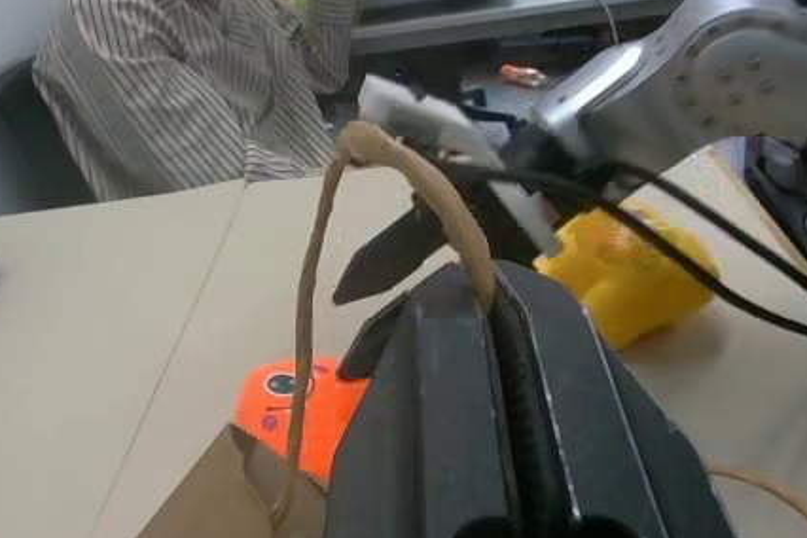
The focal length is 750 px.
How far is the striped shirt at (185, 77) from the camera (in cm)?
95.0
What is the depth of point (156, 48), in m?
0.89
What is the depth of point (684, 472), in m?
0.06
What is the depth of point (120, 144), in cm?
88.8
